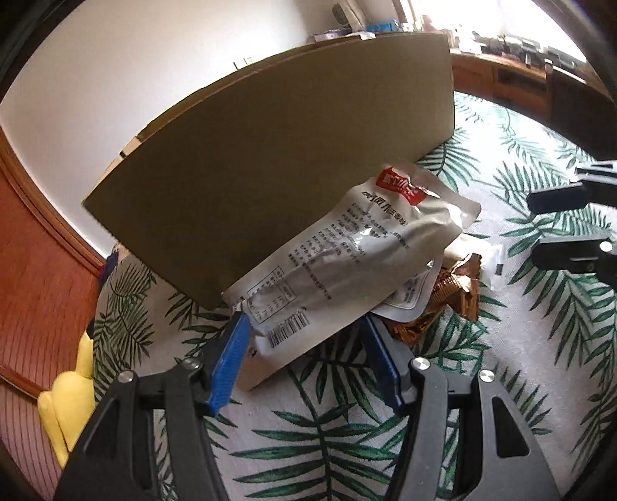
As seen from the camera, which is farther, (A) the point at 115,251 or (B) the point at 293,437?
(A) the point at 115,251

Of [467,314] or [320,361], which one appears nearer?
[467,314]

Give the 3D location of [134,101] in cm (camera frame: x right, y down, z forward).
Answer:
(-125.1, -112.2, 109.2)

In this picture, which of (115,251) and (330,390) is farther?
(115,251)

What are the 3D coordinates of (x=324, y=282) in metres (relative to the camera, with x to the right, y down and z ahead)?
(0.009, 0.013, 0.118)

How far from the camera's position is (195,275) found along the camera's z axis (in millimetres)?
140

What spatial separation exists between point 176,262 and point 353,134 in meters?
0.138

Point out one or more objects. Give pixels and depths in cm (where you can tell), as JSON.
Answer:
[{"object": "cardboard box", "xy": [289, 154], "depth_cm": 12.5}, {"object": "small white packet", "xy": [489, 258], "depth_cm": 10.8}, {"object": "silver snack pouch", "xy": [347, 262], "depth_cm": 11.5}, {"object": "yellow plush toy", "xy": [73, 397]}, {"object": "copper-foil snack", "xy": [451, 293], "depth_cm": 9.4}]

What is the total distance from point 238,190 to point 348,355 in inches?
4.24

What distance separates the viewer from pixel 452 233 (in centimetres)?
9.9

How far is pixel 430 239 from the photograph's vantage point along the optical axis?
10.3 centimetres

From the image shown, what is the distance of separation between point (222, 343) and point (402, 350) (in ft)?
0.238

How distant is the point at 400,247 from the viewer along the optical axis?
107 millimetres

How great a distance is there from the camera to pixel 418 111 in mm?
155

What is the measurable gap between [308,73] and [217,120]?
54 millimetres

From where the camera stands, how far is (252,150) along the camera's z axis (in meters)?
0.111

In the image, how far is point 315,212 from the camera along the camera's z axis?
164 mm

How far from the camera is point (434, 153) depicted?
0.645 ft
